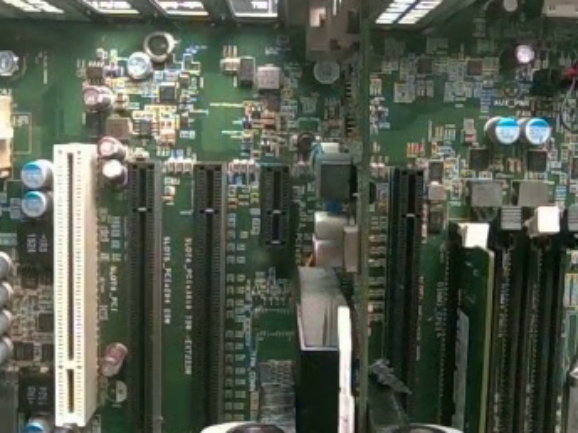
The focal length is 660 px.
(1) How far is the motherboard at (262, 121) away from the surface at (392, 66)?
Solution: 4.4 cm
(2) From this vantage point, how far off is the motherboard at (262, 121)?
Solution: 20.8 cm
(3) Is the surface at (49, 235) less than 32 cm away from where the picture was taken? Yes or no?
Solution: yes
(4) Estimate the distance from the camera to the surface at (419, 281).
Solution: 21.2 cm
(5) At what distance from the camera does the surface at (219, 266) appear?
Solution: 21.1 cm
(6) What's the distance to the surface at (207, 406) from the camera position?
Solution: 21.7 cm
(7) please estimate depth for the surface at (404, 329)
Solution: 21.3 cm
